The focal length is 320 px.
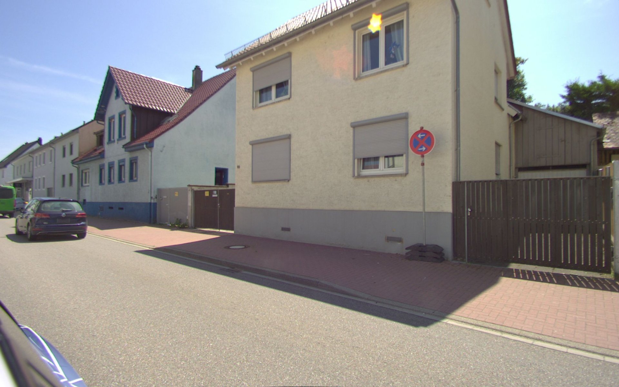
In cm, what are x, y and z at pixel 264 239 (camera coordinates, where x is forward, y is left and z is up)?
(1126, 141, -160)

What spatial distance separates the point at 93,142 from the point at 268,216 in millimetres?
24502

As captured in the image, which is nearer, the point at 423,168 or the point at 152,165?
the point at 423,168

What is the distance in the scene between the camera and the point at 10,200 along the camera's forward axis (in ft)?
76.4

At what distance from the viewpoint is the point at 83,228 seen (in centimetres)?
1149

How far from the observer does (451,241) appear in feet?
23.8

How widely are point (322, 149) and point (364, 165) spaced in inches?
56.1

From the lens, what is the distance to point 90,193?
975 inches

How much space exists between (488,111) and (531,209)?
4.92 metres

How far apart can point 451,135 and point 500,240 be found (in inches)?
95.7

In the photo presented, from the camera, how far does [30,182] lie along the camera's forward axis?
1559 inches

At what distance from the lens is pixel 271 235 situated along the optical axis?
1122cm

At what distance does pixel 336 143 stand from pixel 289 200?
2.50 metres

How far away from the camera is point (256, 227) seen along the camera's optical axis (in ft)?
38.6

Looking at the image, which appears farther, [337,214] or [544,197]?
[337,214]

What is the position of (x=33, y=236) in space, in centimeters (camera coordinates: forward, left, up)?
(1089, 920, -145)

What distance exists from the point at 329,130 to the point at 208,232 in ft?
24.0

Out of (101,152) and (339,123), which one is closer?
(339,123)

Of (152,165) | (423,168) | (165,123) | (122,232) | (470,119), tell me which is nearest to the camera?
(423,168)

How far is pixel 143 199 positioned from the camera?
1839cm

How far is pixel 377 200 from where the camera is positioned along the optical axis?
8.58 m

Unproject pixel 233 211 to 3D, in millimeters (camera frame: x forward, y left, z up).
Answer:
(13180, 2913, -743)

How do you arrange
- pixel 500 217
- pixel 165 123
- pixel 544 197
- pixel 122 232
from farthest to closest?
pixel 165 123 → pixel 122 232 → pixel 500 217 → pixel 544 197
